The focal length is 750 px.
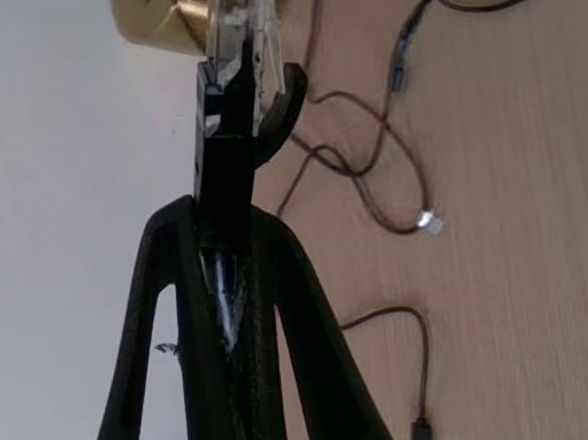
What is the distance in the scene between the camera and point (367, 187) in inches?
22.44

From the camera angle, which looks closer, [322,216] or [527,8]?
[527,8]

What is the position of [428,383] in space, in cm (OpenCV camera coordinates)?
(8.5, 10.8, 51.7)

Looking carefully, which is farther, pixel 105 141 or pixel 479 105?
pixel 105 141

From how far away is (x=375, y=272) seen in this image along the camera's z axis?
1.833ft

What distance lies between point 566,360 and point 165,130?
373mm

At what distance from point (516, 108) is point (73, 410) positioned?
0.367 metres

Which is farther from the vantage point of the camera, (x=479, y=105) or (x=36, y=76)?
(x=36, y=76)

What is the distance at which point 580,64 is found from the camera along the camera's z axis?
17.96 inches

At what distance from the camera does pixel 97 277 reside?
0.584 metres

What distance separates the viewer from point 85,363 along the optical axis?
56.0 centimetres

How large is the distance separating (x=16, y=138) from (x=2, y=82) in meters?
0.047

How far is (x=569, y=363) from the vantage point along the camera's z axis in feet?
1.467

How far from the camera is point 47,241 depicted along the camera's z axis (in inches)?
22.18

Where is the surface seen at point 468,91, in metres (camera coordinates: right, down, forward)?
(0.106, -0.081, 0.510)

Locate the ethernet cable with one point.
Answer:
[238,54]

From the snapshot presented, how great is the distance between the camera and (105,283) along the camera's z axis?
0.587 metres

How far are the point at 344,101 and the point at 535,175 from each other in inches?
6.83
